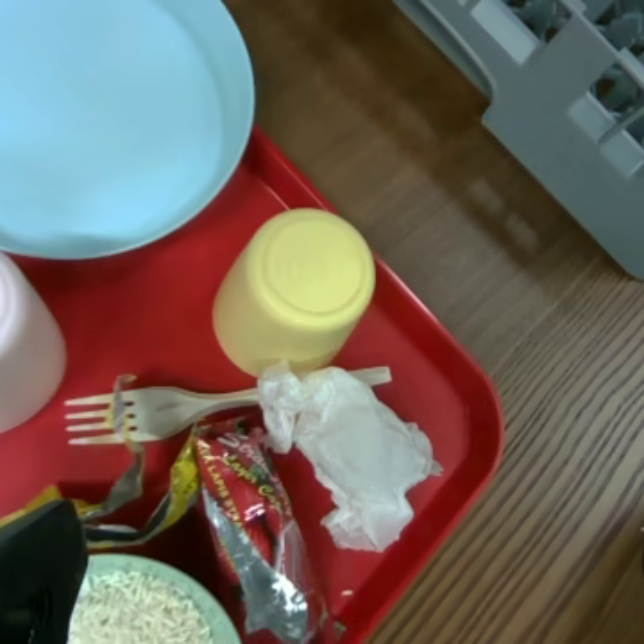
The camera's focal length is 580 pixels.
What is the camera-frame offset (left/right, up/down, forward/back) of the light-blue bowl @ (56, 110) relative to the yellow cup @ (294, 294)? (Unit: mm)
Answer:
Left 136 millimetres / up 102 millimetres / forward 66 millimetres.
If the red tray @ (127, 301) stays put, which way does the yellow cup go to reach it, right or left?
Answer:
Left.
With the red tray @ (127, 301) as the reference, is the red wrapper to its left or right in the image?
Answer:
Right.
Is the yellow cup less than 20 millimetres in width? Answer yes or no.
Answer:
No.
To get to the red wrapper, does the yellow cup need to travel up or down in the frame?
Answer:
Down.
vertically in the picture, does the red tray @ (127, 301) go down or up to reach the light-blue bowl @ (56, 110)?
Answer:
Up.
